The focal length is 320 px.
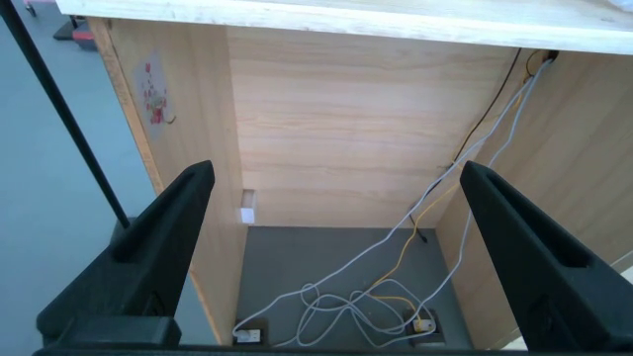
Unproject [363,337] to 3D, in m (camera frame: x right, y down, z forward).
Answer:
(0.149, 0.461, 1.048)

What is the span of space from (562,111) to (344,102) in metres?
0.496

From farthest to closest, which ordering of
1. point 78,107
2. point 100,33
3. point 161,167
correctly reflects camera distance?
point 78,107
point 161,167
point 100,33

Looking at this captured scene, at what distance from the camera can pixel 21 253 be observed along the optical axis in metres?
1.128

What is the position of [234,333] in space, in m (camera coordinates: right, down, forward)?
(-0.238, 0.434, 1.016)

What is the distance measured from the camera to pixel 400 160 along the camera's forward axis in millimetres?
1056

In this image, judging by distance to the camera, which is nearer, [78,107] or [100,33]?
[100,33]

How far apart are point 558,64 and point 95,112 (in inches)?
70.27

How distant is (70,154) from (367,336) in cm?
134.9

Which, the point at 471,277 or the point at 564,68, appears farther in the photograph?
the point at 471,277

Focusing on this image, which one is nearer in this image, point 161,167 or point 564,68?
point 161,167

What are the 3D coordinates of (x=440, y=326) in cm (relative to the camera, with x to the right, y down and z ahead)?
(40.0, 44.4, 108.9)

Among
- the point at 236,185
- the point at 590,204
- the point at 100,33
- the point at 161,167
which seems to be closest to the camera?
the point at 100,33

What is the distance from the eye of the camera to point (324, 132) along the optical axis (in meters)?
0.966

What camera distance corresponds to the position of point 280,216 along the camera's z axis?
3.986 ft

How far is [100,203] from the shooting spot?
1270 mm

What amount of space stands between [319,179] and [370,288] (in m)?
0.403

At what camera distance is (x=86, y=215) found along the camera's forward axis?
123.3 cm

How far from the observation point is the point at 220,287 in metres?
0.803

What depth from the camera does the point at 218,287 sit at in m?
0.777

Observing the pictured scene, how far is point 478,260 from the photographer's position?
1.046 m

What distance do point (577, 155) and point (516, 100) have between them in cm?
22.0

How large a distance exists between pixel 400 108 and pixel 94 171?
2.446 ft
